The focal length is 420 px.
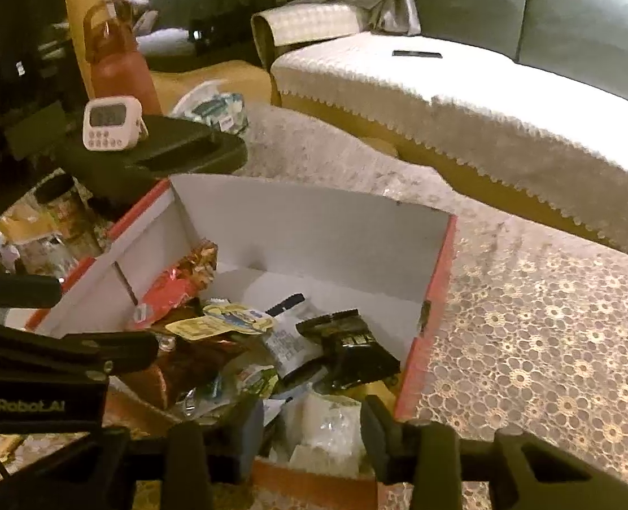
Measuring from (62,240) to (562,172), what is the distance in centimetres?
95.4

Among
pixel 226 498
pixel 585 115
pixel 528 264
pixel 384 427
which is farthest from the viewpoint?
pixel 585 115

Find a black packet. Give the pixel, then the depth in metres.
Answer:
(350, 346), 0.296 metres

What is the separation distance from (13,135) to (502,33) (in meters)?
2.550

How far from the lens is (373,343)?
299mm

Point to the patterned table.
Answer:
(576, 346)

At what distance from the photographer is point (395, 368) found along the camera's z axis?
29.3 centimetres

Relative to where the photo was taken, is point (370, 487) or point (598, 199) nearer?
point (370, 487)

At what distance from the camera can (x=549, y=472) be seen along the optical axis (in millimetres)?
68

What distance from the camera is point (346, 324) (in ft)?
1.058

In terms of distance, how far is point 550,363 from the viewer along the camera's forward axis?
1.038 feet

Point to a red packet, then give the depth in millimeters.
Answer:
[170, 289], 339 millimeters

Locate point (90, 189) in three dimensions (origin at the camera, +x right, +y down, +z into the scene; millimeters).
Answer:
(-302, -96, 511)

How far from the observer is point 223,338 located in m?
0.306

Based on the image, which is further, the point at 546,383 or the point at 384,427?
the point at 546,383

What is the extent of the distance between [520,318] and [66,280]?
40.1cm

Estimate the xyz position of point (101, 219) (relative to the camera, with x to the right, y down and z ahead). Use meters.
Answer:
(-0.304, -0.058, 0.552)

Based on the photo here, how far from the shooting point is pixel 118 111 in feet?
1.396

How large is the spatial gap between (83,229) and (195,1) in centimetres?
275.5

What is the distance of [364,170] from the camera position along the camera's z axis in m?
0.579

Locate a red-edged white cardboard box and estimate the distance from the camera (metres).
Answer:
(311, 216), 0.367 metres
